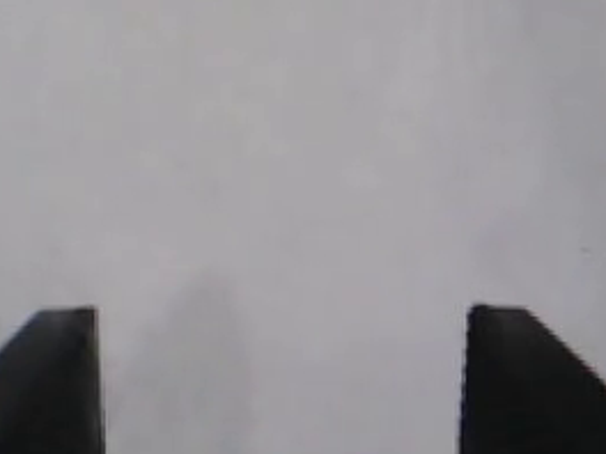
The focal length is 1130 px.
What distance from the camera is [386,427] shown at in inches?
9.26

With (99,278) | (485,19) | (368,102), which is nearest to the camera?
(99,278)

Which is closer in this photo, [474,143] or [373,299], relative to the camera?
[373,299]

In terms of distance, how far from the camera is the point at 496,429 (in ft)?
0.356

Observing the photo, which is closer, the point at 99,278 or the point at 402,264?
the point at 99,278

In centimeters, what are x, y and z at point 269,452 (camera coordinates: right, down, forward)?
(-0.6, 4.2, 21.9)

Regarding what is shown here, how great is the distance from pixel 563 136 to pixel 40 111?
0.144 meters

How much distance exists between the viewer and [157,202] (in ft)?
0.735

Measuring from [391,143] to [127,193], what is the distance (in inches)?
2.78

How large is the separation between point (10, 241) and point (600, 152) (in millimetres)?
166

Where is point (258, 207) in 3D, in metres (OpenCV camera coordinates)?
(-0.009, -0.004, 0.237)

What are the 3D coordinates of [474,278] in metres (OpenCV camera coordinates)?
(0.039, 0.011, 0.263)

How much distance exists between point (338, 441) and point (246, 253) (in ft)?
0.133

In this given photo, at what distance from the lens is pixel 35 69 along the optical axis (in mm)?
220

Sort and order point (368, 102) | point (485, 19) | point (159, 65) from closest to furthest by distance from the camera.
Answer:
point (159, 65) < point (368, 102) < point (485, 19)

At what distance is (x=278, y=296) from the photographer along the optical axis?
23.2 centimetres

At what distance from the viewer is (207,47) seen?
0.802 ft

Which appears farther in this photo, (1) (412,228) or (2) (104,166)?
(1) (412,228)

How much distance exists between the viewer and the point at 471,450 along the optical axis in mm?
118

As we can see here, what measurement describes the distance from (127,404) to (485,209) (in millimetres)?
106

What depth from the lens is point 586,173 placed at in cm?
29.7

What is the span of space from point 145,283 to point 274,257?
0.030m

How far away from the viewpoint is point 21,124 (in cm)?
21.4
